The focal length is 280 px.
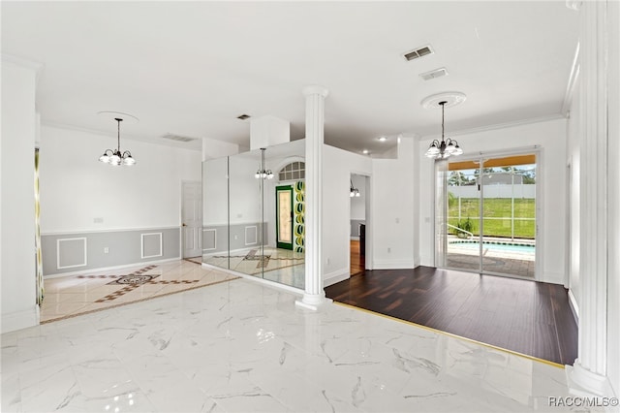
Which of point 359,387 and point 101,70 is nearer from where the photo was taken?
point 359,387

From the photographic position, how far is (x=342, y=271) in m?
5.28

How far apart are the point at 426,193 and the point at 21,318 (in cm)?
704

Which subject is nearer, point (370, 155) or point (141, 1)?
point (141, 1)

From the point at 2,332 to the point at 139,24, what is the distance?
11.7 ft

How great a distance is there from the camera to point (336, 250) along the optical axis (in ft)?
16.9

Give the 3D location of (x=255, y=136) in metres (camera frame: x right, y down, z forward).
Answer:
(-1.02, -1.31, 5.18)

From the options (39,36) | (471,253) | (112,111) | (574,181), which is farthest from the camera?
(471,253)

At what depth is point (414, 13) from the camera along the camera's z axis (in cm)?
236

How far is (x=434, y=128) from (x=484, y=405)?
512 centimetres

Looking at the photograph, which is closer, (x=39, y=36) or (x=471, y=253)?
(x=39, y=36)

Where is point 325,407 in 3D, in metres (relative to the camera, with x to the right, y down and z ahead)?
(0.10, 1.40, 1.94)

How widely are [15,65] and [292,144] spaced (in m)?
3.35

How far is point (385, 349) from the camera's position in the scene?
2.72 metres

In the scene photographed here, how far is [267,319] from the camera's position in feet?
11.4

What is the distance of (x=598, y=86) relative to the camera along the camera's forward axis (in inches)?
80.7

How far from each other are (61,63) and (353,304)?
4.67 m

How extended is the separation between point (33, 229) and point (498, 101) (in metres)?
6.54

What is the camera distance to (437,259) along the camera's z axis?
6.36 m

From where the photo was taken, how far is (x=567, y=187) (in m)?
4.89

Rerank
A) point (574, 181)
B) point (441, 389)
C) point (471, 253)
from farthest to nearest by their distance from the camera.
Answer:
point (471, 253) → point (574, 181) → point (441, 389)

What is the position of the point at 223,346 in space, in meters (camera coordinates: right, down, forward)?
(-0.87, 1.41, 2.79)

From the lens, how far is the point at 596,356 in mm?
2076
